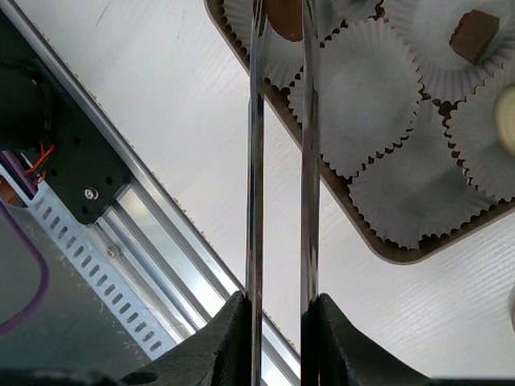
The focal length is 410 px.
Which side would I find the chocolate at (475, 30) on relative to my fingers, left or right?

right

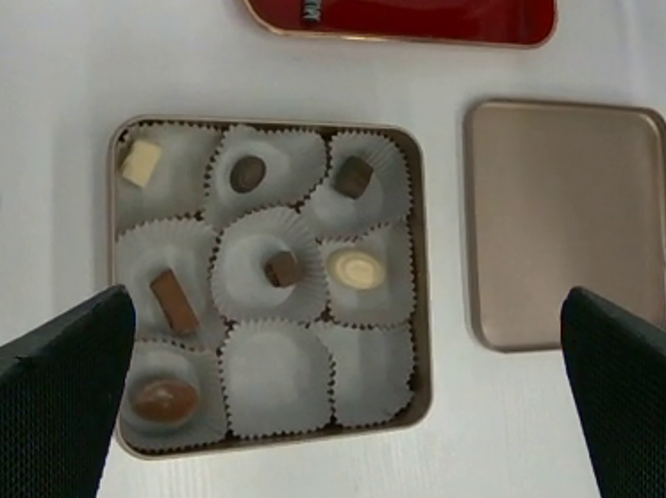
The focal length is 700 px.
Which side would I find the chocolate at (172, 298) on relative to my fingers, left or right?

left

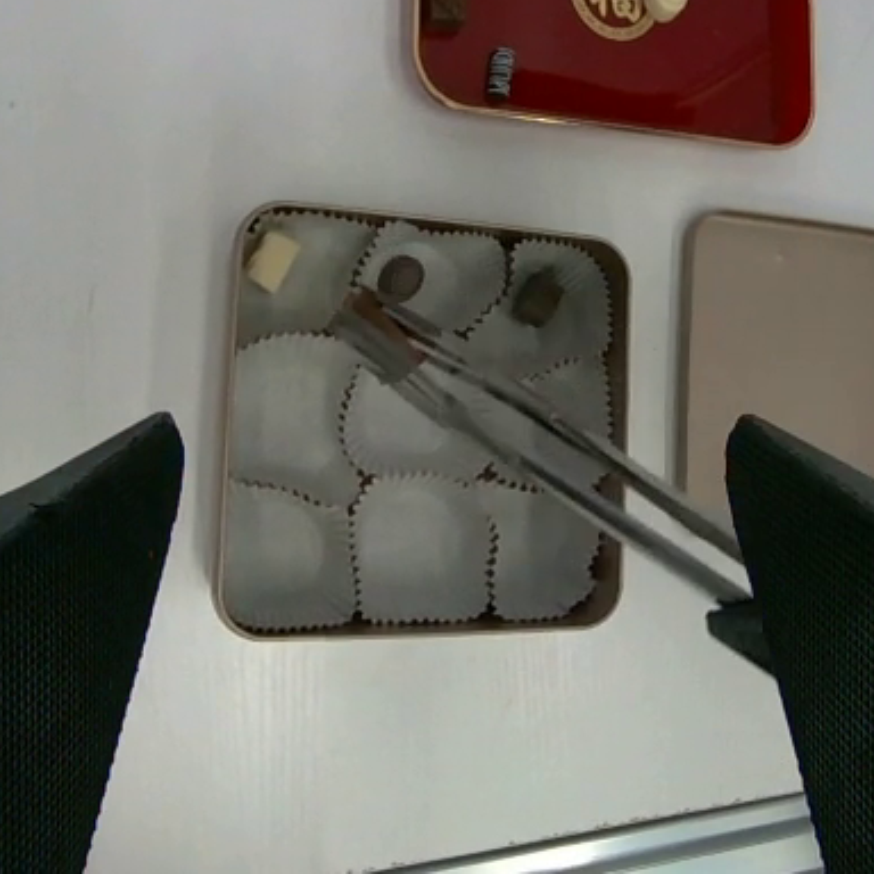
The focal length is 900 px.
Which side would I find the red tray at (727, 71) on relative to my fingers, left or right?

right

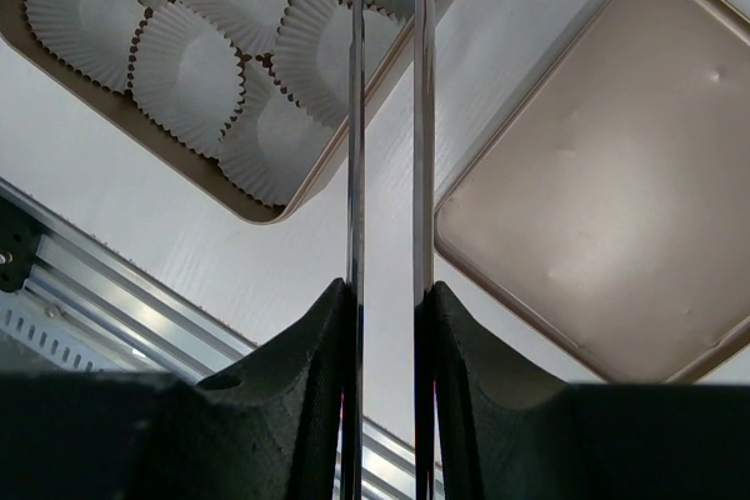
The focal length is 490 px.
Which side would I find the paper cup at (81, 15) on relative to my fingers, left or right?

left

